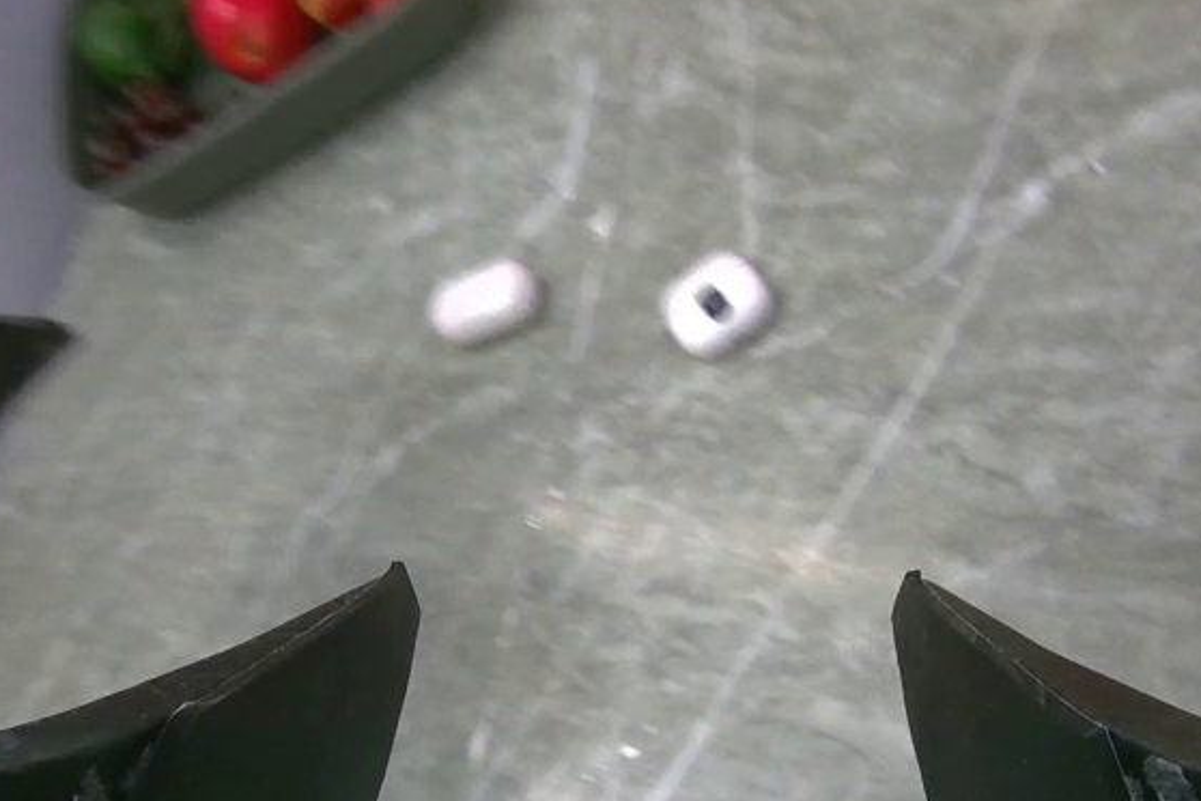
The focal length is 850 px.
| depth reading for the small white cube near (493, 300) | 48.4 centimetres |
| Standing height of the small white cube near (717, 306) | 2.4 centimetres |
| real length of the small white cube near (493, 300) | 6.9 centimetres |
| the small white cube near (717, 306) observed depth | 42.7 centimetres |
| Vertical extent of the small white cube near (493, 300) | 2.4 centimetres |
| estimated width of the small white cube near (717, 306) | 5.4 centimetres |
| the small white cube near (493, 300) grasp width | 4.1 centimetres |
